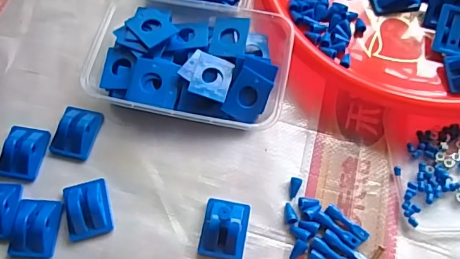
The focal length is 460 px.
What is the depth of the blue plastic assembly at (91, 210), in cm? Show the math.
Endpoints: (81, 183), (92, 239)
Actual size ≈ 4.4 cm
Size in the image = √((92 - 81)² + (239 - 183)²) = 57 px
Distance = focal length × actual size / size in the image = 460 × 4.4 / 57 = 35.5 cm
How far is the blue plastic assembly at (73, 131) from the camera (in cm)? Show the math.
Endpoints: (86, 109), (65, 159)
Actual size ≈ 4.5 cm
Size in the image = √((86 - 65)² + (159 - 109)²) = 54 px
Distance = focal length × actual size / size in the image = 460 × 4.5 / 54 = 38.3 cm
